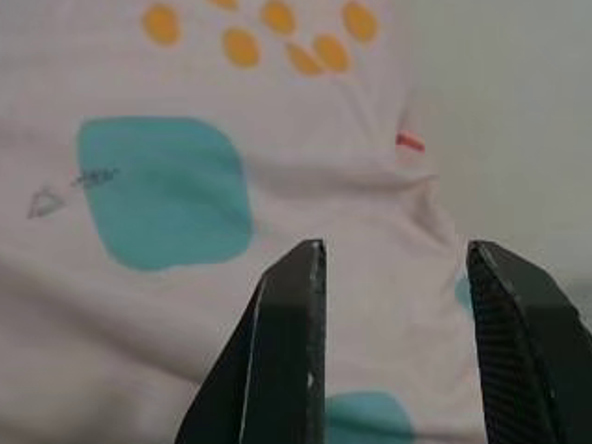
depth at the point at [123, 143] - 23 cm.
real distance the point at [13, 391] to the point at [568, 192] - 24 cm.
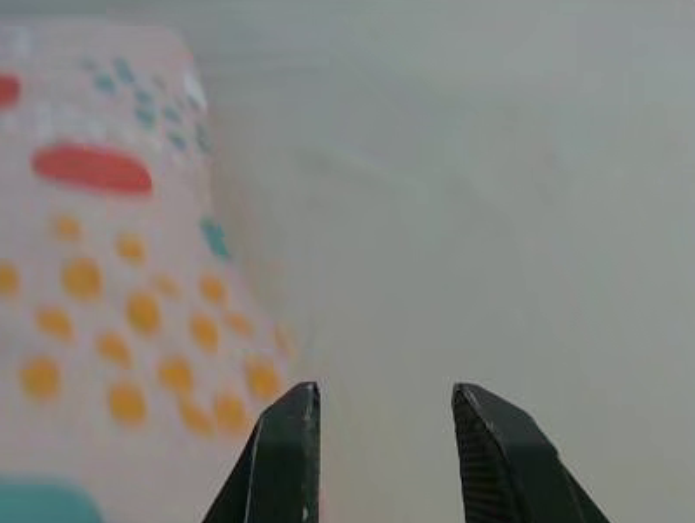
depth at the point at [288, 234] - 48 cm.
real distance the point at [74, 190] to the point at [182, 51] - 33 cm.
